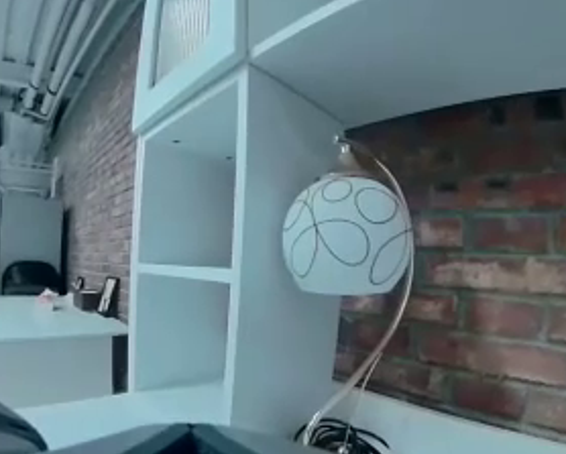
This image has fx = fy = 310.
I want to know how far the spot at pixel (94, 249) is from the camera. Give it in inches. 62.0in.
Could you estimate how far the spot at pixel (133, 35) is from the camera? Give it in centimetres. 150.9cm.
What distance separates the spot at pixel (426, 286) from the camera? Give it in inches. 19.2in.
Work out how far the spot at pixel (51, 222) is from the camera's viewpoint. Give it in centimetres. 197.6cm.
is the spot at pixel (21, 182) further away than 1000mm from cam Yes.
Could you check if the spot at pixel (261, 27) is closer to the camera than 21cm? No.
